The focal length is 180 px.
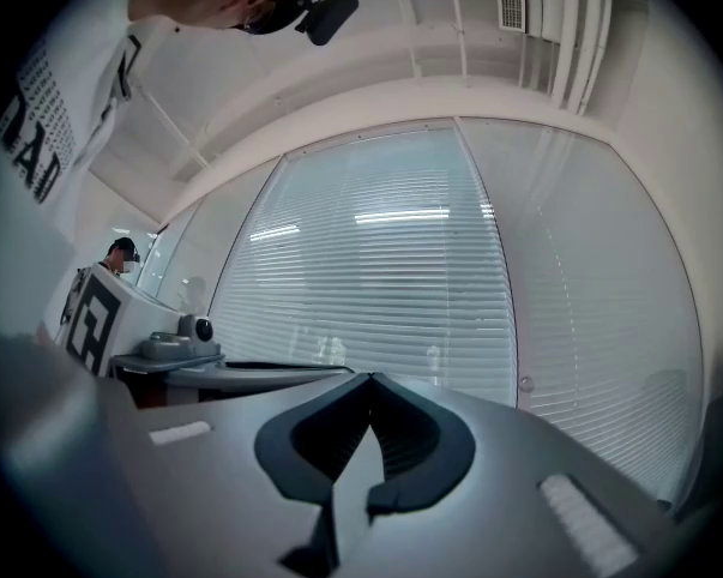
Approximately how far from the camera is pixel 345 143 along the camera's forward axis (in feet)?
2.868

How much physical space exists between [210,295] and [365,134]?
3.901ft

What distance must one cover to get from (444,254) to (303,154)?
1.084 meters

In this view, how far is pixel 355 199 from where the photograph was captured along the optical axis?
0.661 meters

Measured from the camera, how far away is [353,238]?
23.39 inches

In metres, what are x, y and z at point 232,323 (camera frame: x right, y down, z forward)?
(-0.505, 0.135, 0.623)

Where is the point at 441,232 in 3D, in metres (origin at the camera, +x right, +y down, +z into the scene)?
(0.244, -0.174, 0.506)

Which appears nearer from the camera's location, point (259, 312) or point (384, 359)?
point (384, 359)

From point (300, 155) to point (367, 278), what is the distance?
1025 mm

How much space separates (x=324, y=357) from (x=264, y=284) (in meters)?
0.369

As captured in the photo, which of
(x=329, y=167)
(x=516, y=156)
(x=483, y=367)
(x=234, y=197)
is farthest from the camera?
(x=234, y=197)

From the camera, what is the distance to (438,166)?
1.997 feet

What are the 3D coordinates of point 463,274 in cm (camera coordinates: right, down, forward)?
(27.5, -4.0, 44.6)

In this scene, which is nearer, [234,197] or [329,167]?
[329,167]

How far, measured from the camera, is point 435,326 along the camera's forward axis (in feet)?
1.384

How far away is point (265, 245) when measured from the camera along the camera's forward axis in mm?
722

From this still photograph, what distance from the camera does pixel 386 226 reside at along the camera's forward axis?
0.572 meters

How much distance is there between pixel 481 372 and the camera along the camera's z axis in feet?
1.152

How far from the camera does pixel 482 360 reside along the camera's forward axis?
36.0cm

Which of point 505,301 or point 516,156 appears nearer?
point 505,301

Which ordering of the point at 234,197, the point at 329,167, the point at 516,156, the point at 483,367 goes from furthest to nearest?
1. the point at 234,197
2. the point at 329,167
3. the point at 516,156
4. the point at 483,367

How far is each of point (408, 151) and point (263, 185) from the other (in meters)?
0.859

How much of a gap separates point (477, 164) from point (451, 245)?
42.1cm
